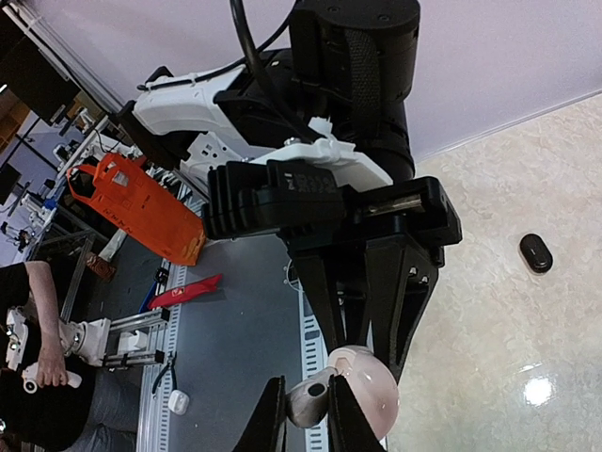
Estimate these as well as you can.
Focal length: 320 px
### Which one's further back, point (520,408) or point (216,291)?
Point (216,291)

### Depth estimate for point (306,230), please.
~7.0 in

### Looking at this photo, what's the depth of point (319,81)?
~7.4 in

